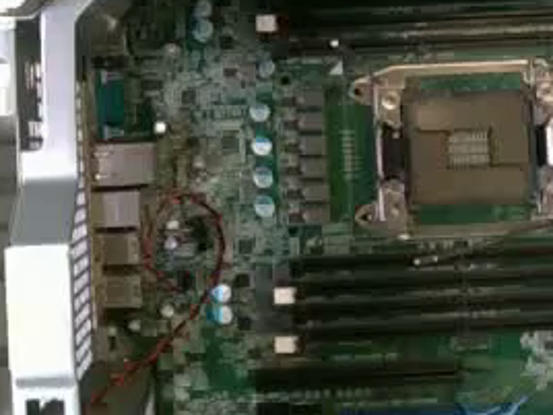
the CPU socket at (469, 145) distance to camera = 0.37 meters
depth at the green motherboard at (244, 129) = 0.36 meters
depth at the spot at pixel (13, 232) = 0.21 meters
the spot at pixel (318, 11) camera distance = 0.36 meters
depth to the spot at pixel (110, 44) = 0.33 meters
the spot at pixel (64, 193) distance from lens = 0.22 meters
